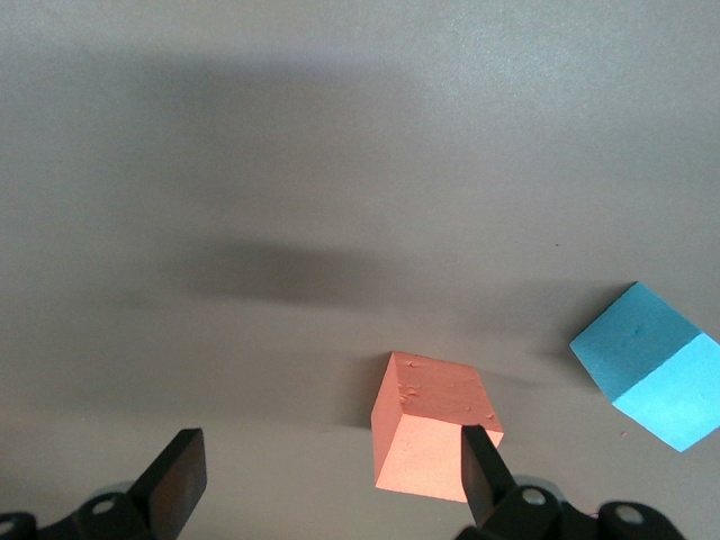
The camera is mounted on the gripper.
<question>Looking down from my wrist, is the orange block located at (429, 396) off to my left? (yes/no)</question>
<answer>No</answer>
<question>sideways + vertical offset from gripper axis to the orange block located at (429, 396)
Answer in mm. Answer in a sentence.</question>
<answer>To center the orange block located at (429, 396) on the tool axis, the gripper moves 51 millimeters to the right and 25 millimeters down.</answer>
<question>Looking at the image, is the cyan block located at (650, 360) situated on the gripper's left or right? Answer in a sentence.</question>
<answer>Aligning the TCP with the cyan block located at (650, 360) requires a shift to the right.</answer>
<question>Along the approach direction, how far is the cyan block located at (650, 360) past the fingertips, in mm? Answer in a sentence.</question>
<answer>The fingertips would draw even with the cyan block located at (650, 360) after a forward move of 68 millimeters.</answer>
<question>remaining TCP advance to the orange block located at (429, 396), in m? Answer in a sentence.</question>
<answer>The approach depth from the fingertips to the orange block located at (429, 396) is about 0.091 meters.</answer>
